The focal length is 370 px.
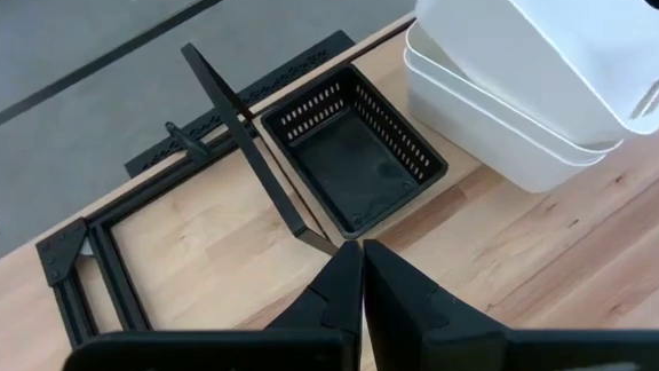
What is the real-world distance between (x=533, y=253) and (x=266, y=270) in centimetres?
29.7

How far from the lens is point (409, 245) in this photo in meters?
0.420

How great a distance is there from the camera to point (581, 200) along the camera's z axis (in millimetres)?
420

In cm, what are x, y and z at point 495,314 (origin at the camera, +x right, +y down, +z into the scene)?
(17.3, 13.4, 38.3)

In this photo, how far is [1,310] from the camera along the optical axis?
0.432m

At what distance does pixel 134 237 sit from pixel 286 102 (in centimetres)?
25.5

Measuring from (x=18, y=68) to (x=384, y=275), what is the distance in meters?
2.361

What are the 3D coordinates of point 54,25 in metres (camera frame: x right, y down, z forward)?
(-1.402, -0.812, 1.864)

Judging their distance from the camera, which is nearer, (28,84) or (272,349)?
(272,349)

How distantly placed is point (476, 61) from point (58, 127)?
1859mm

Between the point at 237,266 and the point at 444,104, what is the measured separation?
291mm

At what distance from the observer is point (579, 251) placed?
0.399 m

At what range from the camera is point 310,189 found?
0.367 metres

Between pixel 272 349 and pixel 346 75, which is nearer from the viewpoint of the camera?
pixel 272 349

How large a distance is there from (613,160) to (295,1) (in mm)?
1628

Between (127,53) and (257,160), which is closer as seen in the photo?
(257,160)

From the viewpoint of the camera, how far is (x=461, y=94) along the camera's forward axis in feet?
1.159

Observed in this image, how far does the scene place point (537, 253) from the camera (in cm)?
40.2

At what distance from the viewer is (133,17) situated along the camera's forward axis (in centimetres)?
182.1

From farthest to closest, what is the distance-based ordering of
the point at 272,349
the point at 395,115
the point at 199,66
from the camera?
the point at 395,115, the point at 199,66, the point at 272,349

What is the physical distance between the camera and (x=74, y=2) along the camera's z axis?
75.37 inches

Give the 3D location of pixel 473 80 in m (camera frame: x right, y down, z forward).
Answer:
(0.129, -0.094, 0.337)

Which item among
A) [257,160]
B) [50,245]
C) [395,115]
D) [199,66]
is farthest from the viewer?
[50,245]
